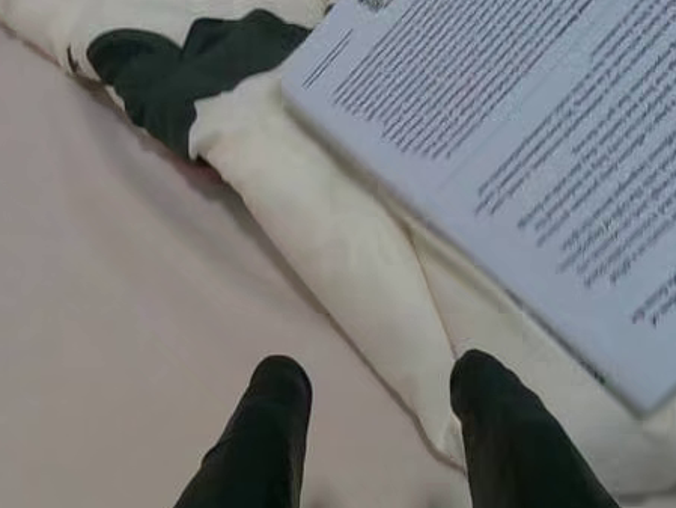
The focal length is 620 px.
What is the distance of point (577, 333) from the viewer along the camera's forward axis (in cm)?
16.4

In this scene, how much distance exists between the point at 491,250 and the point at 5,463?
19.3 centimetres

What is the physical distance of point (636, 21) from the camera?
0.643 ft

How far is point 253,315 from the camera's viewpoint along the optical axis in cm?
24.8

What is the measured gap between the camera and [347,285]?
0.686 ft

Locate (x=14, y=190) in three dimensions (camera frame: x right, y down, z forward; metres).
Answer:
(-0.182, -0.035, 0.345)

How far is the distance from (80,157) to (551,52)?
10.34 inches

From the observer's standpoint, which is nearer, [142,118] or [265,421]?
[265,421]

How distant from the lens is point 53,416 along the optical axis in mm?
234

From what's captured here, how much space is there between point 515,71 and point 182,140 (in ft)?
0.50

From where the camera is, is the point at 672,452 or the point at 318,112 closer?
the point at 672,452

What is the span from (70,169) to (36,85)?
0.12 metres

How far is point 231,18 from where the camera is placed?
32.7 cm

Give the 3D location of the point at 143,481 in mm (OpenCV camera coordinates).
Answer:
(-68, 80, 209)

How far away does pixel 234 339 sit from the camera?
0.24 meters

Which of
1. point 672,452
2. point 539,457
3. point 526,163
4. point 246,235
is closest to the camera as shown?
point 539,457

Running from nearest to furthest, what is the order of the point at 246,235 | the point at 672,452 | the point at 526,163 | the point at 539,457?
the point at 539,457 < the point at 672,452 < the point at 526,163 < the point at 246,235

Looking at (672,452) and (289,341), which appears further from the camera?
(289,341)

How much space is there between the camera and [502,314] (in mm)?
176

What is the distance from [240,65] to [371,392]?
171 mm

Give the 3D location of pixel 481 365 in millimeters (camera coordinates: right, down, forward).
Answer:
(23, 18, 100)

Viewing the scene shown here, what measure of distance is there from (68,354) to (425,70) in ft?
0.61

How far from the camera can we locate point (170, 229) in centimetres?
29.4
